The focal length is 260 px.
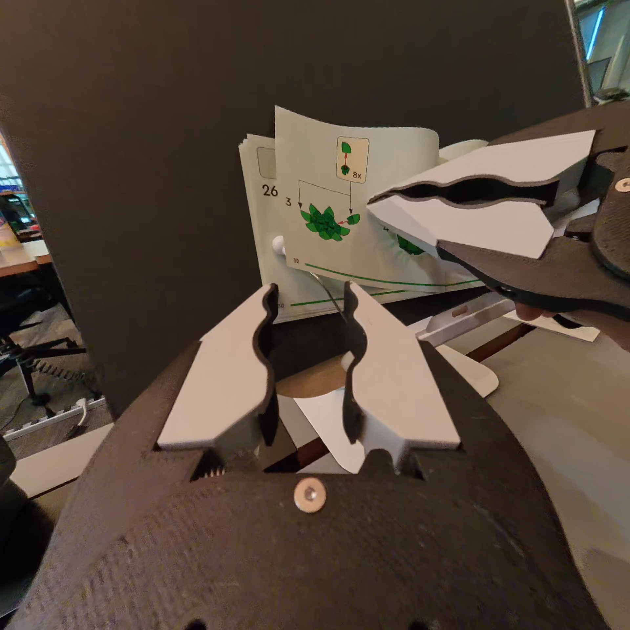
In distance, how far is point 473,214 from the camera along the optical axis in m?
0.123

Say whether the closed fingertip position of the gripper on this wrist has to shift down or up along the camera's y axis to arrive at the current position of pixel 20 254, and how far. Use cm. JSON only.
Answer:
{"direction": "up", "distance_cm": 26.0}

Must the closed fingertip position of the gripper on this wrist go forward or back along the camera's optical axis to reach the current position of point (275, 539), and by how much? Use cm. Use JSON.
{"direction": "back", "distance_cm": 10.8}

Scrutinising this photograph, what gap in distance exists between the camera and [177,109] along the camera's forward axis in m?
0.134

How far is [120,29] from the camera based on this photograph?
12.4 centimetres

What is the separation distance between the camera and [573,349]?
0.350 meters

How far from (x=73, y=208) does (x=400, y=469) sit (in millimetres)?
166

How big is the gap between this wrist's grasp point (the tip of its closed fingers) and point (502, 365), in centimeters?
31.6

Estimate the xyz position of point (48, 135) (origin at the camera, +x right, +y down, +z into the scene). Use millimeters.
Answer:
(-117, -79, 116)

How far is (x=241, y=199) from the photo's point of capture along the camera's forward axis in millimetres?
146

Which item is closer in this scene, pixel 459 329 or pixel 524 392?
pixel 459 329

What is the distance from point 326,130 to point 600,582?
327 millimetres

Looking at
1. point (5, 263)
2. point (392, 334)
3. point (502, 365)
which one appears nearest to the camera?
point (392, 334)

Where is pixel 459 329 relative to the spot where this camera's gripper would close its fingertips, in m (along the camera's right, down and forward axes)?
(0.100, 0.025, 0.030)

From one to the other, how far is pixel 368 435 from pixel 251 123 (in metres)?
0.166

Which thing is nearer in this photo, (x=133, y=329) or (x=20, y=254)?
(x=133, y=329)

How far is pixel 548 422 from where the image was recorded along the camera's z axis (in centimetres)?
26.4

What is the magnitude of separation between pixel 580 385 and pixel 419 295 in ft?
0.894

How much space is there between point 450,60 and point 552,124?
0.129 m

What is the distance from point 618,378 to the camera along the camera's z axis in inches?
11.87

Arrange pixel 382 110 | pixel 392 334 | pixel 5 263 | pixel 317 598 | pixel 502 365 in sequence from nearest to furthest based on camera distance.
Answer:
pixel 317 598 < pixel 392 334 < pixel 382 110 < pixel 502 365 < pixel 5 263

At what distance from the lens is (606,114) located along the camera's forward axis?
4.29 inches

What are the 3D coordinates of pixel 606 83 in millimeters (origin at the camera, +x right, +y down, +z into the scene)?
(5007, -3971, 4534)

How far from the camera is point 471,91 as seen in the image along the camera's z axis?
8.08 inches

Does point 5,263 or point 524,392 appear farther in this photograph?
point 5,263

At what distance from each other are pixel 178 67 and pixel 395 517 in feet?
0.659

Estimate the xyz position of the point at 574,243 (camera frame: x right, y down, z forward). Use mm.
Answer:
(97, -27, 99)
